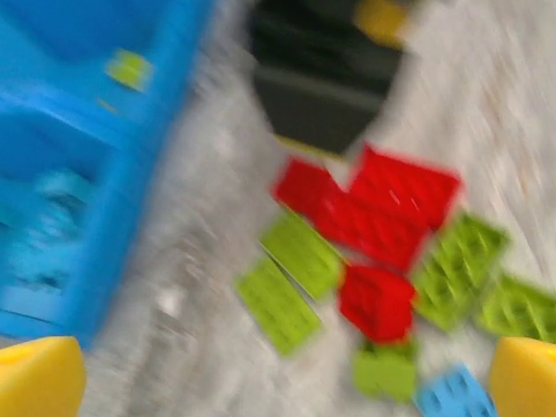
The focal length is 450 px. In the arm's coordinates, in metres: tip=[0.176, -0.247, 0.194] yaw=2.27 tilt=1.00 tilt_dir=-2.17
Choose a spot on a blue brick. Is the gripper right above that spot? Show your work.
Blue brick: pixel (456, 407)
Going straight down, the gripper lands at: (414, 407)
Gap right in the image ≈ 0.020 m
Gap up in the image ≈ 0.000 m
Image right, in the arm's axes = (cos(yaw), sin(yaw)) = (cos(2.27), sin(2.27)) = (-0.644, 0.765)
Image up, in the arm's axes = (-sin(yaw), cos(yaw)) = (-0.765, -0.644)
Move = gap right × image right + gap up × image up = 0.020 × (-0.644, 0.765) + 0.000 × (-0.765, -0.644) = (-0.013, 0.015) m
Target = tip + move = (0.176, -0.247) + (-0.013, 0.015) = (0.163, -0.232) m
Distance to move = √((-0.013)² + 0.015²) = 0.01985 m
Lined up (within 0.02 m)? 0.01985 < 0.02, so yes
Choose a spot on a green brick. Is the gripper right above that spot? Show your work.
Green brick: pixel (285, 317)
Going straight down, the gripper lands at: (414, 407)
Gap right in the image ≈ -0.074 m
Gap up in the image ≈ 0.054 m
Image right, in the arm's axes = (cos(yaw), sin(yaw)) = (cos(2.27), sin(2.27)) = (-0.644, 0.765)
Image up, in the arm's axes = (-sin(yaw), cos(yaw)) = (-0.765, -0.644)
Move = gap right × image right + gap up × image up = -0.074 × (-0.644, 0.765) + 0.054 × (-0.765, -0.644) = (0.006, -0.091) m
Target = tip + move = (0.176, -0.247) + (0.006, -0.091) = (0.182, -0.338) m
Distance to move = √(0.006² + (-0.091)²) = 0.091 m
Lined up (within 0.02 m)? 0.091 ≥ 0.02, so no
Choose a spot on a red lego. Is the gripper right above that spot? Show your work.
Red lego: pixel (405, 187)
Going straight down, the gripper lands at: (414, 407)
Gap right in the image ≈ 0.011 m
Gap up in the image ≈ 0.122 m
Image right, in the arm's axes = (cos(yaw), sin(yaw)) = (cos(2.27), sin(2.27)) = (-0.644, 0.765)
Image up, in the arm's axes = (-sin(yaw), cos(yaw)) = (-0.765, -0.644)
Move = gap right × image right + gap up × image up = 0.011 × (-0.644, 0.765) + 0.122 × (-0.765, -0.644) = (-0.100, -0.070) m
Target = tip + move = (0.176, -0.247) + (-0.100, -0.070) = (0.076, -0.317) m
Distance to move = √((-0.100)² + (-0.070)²) = 0.122 m
Lined up (within 0.02 m)? 0.122 ≥ 0.02, so no
